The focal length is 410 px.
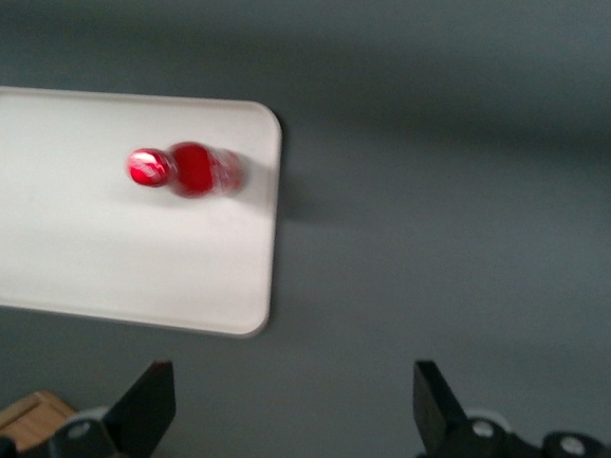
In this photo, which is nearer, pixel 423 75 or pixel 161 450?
pixel 423 75

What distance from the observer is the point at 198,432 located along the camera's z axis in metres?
0.50

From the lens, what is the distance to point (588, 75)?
1.373 feet

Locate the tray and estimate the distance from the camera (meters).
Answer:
[76, 249], 0.500 meters

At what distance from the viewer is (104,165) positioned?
48.7cm

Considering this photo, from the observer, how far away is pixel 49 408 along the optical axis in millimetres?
501

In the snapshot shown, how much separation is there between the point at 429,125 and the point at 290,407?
363 millimetres

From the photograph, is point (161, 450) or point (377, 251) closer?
point (377, 251)

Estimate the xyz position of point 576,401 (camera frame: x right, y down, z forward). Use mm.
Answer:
(304, 194, 446)

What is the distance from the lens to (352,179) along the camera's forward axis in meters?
0.46

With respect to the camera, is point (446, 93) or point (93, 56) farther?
point (93, 56)

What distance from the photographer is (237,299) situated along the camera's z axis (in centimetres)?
48.0

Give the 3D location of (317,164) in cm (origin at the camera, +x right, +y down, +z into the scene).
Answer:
(1.4, -7.2, 45.8)

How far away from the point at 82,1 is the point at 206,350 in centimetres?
43.4

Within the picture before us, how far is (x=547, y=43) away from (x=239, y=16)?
33.4cm

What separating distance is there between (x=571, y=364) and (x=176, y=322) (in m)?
0.46

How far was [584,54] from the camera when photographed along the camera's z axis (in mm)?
417

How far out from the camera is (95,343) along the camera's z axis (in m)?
0.51
